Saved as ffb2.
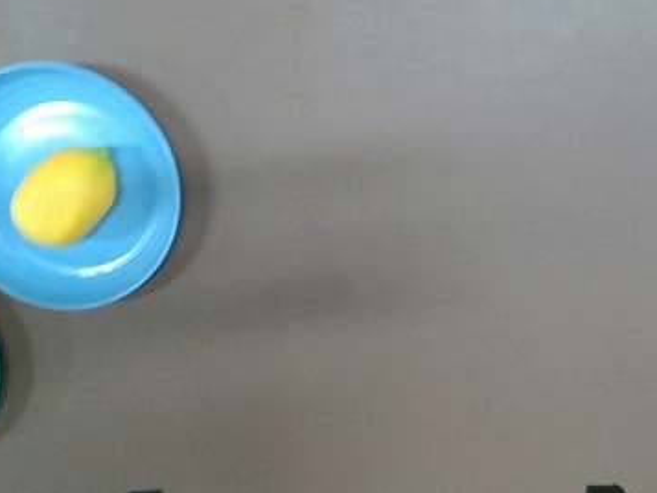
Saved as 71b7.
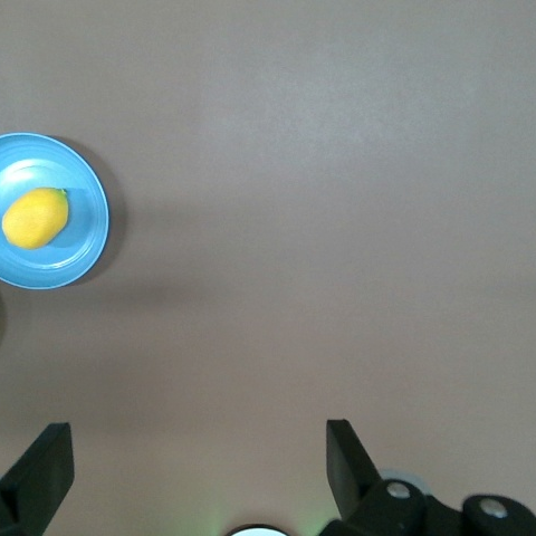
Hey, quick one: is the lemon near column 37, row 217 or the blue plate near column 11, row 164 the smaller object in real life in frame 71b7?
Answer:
The lemon.
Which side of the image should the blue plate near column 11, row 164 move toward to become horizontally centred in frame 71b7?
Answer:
Right.
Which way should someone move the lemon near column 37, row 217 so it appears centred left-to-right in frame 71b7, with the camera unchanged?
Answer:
Right.
